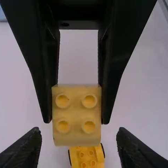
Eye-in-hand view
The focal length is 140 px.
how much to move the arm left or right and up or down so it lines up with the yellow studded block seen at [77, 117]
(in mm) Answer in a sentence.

In the plane perpendicular to the gripper's axis, the tool must move to align with the yellow studded block seen at [77, 117] by 1 mm to the left and 17 mm up.

